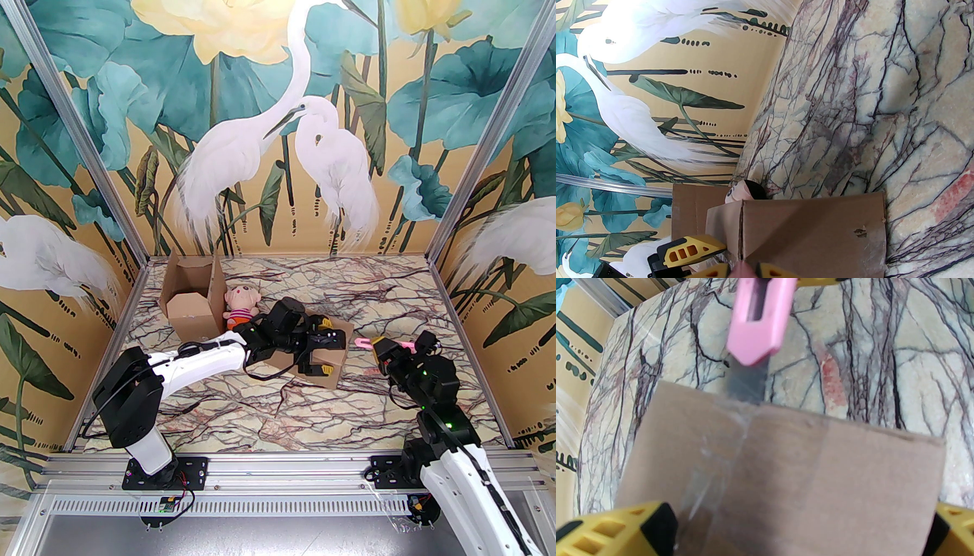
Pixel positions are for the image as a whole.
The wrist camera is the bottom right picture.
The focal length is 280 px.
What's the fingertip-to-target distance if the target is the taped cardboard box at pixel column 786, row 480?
Approx. 1.7 centimetres

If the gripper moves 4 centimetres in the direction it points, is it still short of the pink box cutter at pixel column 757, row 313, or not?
Yep

